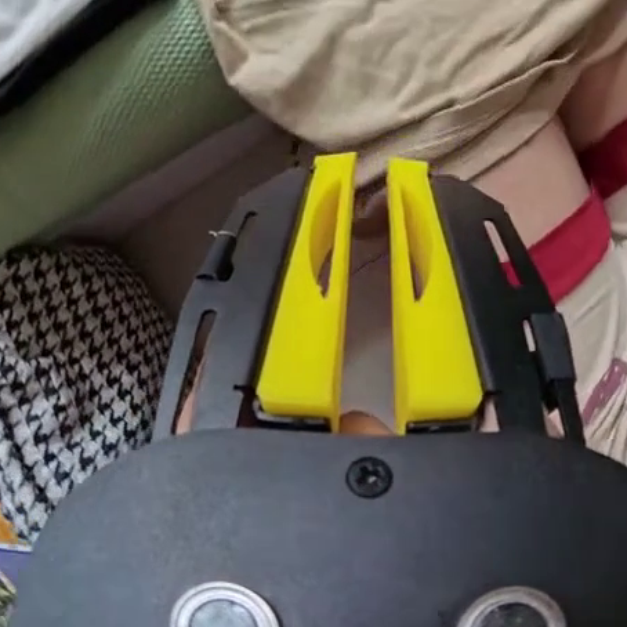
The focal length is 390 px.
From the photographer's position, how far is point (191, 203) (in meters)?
0.736

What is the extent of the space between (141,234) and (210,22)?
56.7 centimetres

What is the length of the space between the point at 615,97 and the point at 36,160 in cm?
54.3

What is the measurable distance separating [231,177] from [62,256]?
13.91 inches

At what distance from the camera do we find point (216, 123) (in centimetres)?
36.1

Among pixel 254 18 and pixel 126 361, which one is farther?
pixel 126 361

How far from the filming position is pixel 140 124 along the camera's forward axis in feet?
1.052

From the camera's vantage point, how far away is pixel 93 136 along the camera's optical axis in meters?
0.313

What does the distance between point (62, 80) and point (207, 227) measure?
470 mm

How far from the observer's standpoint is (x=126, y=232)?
752 millimetres

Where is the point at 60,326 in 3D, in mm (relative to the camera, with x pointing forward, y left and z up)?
(499, 353, -42)

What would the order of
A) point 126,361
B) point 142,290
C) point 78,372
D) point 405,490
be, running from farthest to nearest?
1. point 142,290
2. point 126,361
3. point 78,372
4. point 405,490

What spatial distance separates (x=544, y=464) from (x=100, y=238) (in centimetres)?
77.6

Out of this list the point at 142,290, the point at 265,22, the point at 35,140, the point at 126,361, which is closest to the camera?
the point at 265,22

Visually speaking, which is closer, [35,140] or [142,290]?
[35,140]

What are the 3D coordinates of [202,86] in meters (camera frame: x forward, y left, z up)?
(0.310, 0.111, 0.201)

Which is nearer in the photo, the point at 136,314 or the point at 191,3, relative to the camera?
the point at 191,3

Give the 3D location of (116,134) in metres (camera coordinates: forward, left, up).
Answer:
(0.319, 0.194, 0.153)

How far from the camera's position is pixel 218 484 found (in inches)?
2.32

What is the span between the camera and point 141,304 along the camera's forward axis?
65.4 cm

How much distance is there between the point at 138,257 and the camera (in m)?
0.763

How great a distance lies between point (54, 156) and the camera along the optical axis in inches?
12.48
